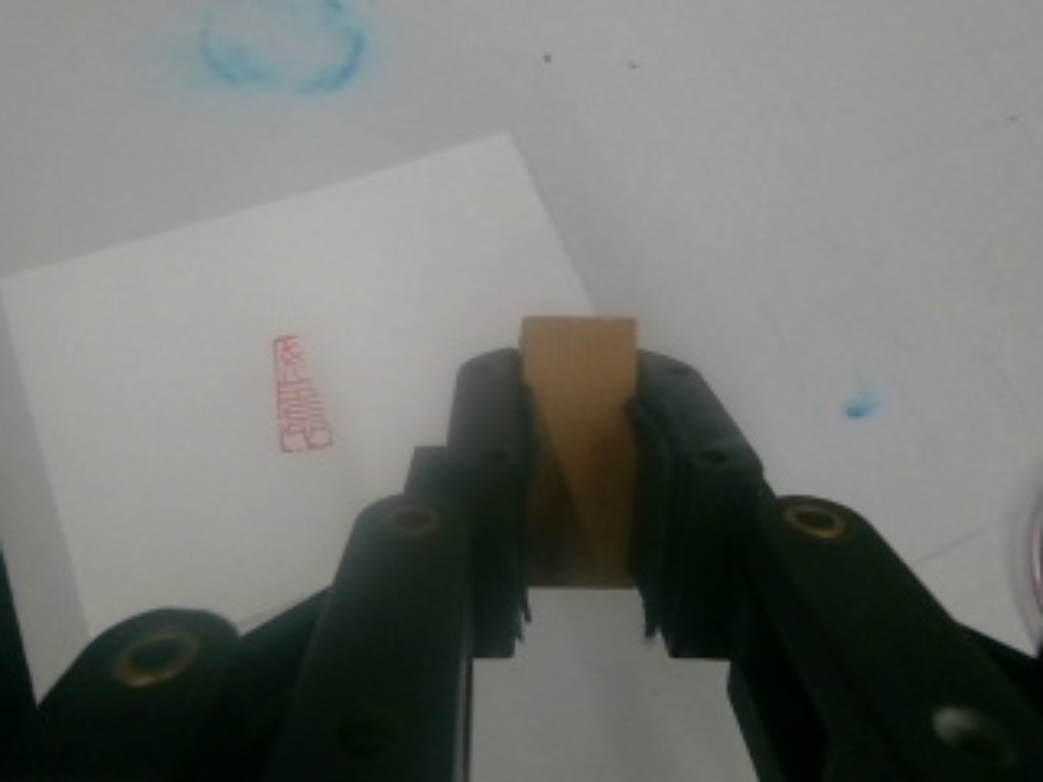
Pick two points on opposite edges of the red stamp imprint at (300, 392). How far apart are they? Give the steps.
Real size ≈ 3.0 cm
Opposite edges: (295, 338), (306, 449)
Apparent size = √((306 − 295)² + (449 − 338)²) = 112 px
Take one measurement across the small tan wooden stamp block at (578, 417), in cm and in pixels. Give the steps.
Real size ≈ 3.6 cm
Opposite edges: (578, 317), (578, 584)
Apparent size = 584 − 317 = 267 px
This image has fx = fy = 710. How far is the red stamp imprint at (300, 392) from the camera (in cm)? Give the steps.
Depth = focal length × real size ÷ apparent size = 710 × 3.0 ÷ 112 = 19.0 cm
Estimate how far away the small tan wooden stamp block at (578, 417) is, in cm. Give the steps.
Depth = focal length × real size ÷ apparent size = 710 × 3.6 ÷ 267 = 9.6 cm
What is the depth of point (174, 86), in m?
0.21
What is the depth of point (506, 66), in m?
0.23
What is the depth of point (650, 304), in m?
0.21
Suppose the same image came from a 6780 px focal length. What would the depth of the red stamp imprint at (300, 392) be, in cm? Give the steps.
Depth = focal length × real size ÷ apparent size = 6780 × 3.0 ÷ 112 = 181.6 cm
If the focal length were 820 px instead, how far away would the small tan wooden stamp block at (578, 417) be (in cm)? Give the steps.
Depth = focal length × real size ÷ apparent size = 820 × 3.6 ÷ 267 = 11.1 cm
